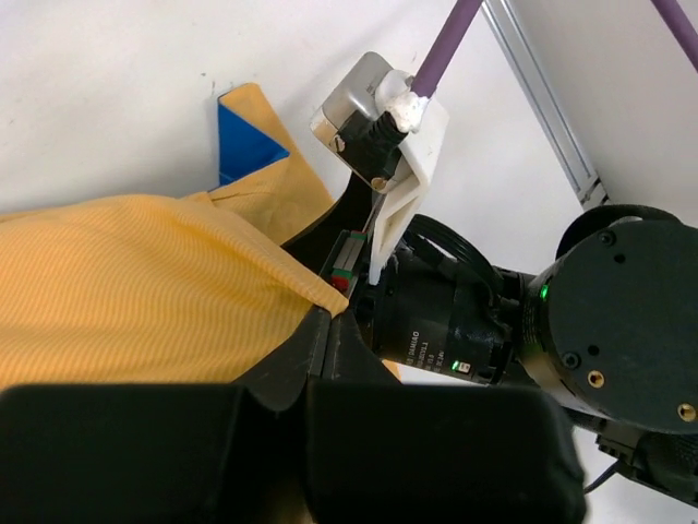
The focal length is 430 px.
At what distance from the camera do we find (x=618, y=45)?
48.3 cm

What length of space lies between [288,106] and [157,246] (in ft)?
0.586

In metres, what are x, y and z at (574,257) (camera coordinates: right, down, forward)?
(0.068, -0.001, 0.130)

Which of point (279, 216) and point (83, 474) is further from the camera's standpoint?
point (279, 216)

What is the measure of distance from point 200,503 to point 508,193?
49.5cm

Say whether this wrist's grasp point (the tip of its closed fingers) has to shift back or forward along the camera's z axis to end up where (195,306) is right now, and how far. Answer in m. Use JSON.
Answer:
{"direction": "forward", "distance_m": 0.055}

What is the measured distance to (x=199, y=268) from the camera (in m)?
0.208

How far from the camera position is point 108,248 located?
0.725ft

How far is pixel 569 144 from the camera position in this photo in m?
0.570

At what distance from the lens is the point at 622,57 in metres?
0.490

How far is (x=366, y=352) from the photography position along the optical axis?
9.9 centimetres

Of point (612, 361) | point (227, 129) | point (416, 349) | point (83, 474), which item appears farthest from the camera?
point (227, 129)

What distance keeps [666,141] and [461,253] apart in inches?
19.49

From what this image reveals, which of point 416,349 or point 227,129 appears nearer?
point 416,349

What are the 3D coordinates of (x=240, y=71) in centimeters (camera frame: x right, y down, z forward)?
(-8.4, -14.4, 32.5)

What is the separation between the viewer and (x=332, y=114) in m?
0.150

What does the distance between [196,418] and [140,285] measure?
0.660ft

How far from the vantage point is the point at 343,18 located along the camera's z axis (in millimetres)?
367

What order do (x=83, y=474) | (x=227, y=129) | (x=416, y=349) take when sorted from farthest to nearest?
(x=227, y=129) → (x=416, y=349) → (x=83, y=474)

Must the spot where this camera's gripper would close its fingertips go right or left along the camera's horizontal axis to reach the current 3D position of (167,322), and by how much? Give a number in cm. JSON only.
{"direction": "left", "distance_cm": 8.3}

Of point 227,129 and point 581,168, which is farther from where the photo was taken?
point 581,168

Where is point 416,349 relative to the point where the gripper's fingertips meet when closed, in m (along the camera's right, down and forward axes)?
(0.036, 0.023, 0.042)

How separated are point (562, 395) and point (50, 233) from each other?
255mm

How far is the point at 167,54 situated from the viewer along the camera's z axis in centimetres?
29.9

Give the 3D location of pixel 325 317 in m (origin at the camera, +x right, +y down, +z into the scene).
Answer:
(-0.007, 0.017, 0.128)

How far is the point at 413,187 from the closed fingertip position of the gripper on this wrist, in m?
0.055

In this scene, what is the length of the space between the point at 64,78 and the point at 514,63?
17.48 inches
